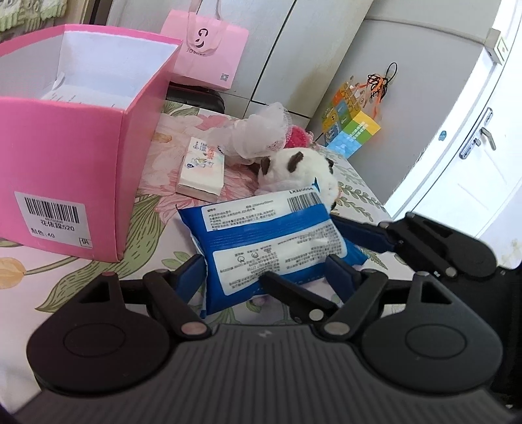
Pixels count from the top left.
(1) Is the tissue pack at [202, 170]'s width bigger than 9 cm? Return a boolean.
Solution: False
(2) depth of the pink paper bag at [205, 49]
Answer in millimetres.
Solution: About 726 mm
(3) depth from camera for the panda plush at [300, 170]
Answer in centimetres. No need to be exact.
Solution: About 22 cm
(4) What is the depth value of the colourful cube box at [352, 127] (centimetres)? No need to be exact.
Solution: About 78 cm
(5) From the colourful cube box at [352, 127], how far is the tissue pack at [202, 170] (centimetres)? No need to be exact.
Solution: About 70 cm
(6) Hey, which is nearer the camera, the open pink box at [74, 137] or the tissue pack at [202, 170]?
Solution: The open pink box
